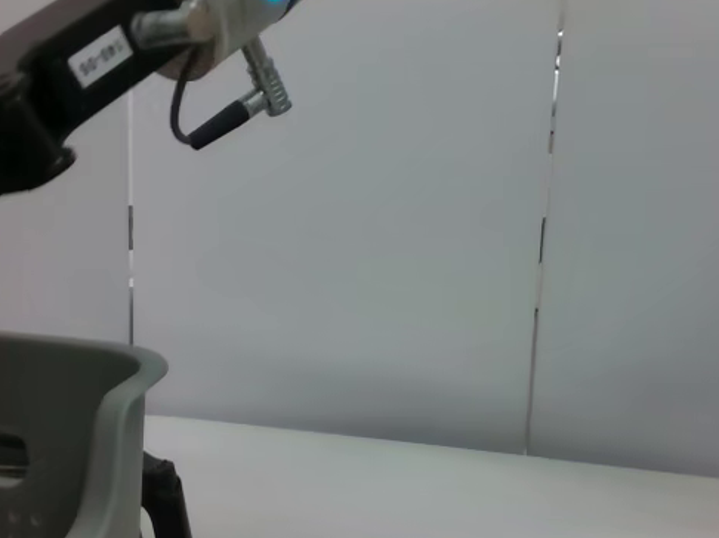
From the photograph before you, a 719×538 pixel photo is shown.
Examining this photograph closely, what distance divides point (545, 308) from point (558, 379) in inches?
2.61

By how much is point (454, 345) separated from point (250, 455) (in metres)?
0.21

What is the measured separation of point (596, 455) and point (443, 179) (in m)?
0.29

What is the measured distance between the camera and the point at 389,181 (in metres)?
0.81

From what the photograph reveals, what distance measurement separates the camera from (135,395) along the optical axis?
283 mm

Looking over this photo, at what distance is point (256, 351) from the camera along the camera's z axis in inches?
33.49

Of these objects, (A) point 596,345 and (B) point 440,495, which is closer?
(B) point 440,495

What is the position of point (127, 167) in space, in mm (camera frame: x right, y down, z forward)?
(-215, -94, 843)

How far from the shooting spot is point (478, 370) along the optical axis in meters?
0.82

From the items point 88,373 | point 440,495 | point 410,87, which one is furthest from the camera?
point 410,87

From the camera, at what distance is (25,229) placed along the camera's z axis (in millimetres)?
866

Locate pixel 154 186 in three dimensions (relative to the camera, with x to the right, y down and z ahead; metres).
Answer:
(-0.191, -0.076, 0.842)

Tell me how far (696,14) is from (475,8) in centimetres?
17.9

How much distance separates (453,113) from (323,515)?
36.5 cm

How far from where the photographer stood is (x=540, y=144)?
2.588ft

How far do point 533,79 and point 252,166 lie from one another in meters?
0.26

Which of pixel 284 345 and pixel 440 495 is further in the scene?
pixel 284 345

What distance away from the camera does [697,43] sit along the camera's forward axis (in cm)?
76.0

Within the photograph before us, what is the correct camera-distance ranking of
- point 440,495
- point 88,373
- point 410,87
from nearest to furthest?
point 88,373 < point 440,495 < point 410,87

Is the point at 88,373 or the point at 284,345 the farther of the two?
the point at 284,345

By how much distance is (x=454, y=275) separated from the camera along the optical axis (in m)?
0.81

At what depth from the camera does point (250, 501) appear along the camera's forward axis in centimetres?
66.6

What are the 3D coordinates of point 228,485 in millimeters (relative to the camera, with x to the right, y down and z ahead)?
(-101, 168, 693)
